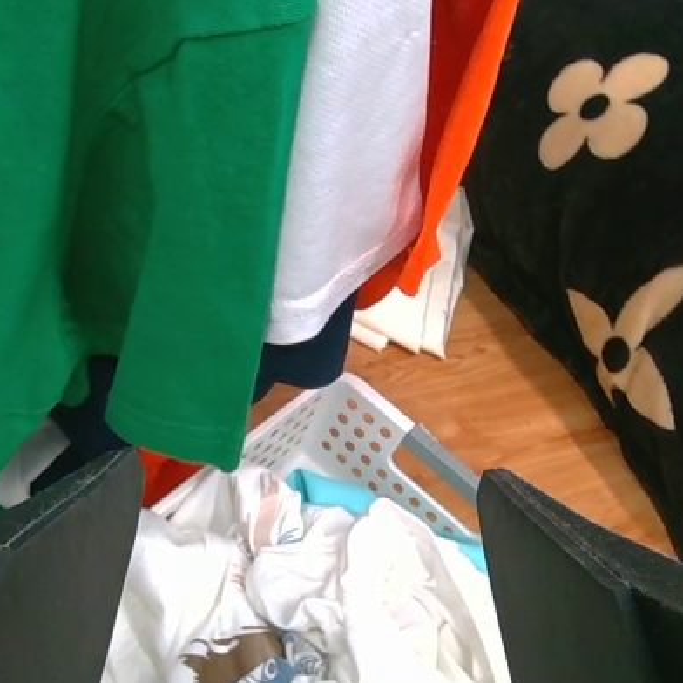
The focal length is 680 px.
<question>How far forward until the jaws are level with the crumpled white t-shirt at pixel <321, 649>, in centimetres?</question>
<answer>2.8</answer>
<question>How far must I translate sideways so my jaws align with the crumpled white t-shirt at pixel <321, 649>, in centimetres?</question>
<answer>right: 0.4</answer>
